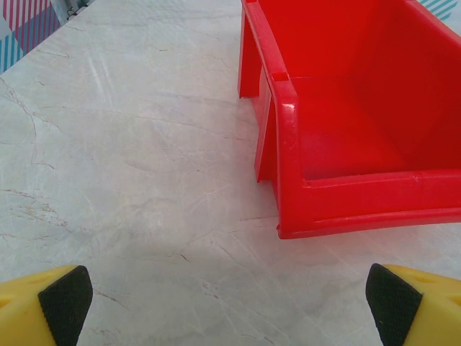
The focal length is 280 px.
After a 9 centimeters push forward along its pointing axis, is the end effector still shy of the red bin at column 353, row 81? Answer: yes
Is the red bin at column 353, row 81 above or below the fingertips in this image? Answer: above
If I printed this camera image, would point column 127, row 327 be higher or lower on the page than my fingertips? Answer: lower
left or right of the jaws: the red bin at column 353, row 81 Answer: right
